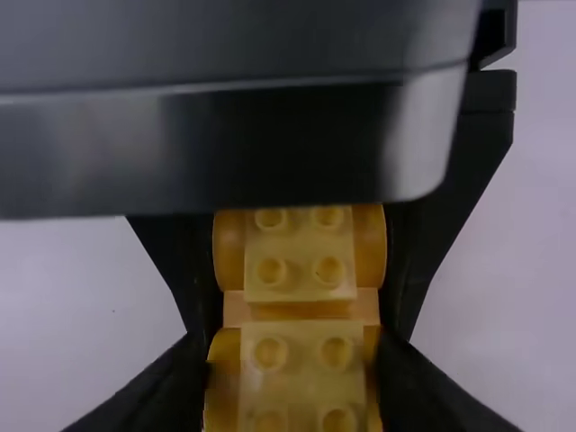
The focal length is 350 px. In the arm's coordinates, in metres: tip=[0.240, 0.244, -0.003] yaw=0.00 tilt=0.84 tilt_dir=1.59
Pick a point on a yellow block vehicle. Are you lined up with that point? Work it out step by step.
Yellow block vehicle: pixel (301, 310)
Spot straight below the gripper: (291, 349)
Offset right in the picture ≈ 0.002 m
Offset up in the picture ≈ 0.011 m
Picture right, in the arm's axes = (cos(yaw), sin(yaw)) = (cos(0.00), sin(0.00)) = (1.000, 0.000)
Picture up, in the arm's axes = (-sin(yaw), cos(yaw)) = (0.000, 1.000)
Move = offset right · picture right + offset up · picture up = 0.002 · (1.000, 0.000) + 0.011 · (0.000, 1.000) = (0.002, 0.011) m
Target = tip + move = (0.240, 0.244) + (0.002, 0.011) = (0.242, 0.255) m
Length of the move = √(0.002² + 0.011²) = 0.011 m
Lined up (within 0.02 m)? 0.011 < 0.02, so yes
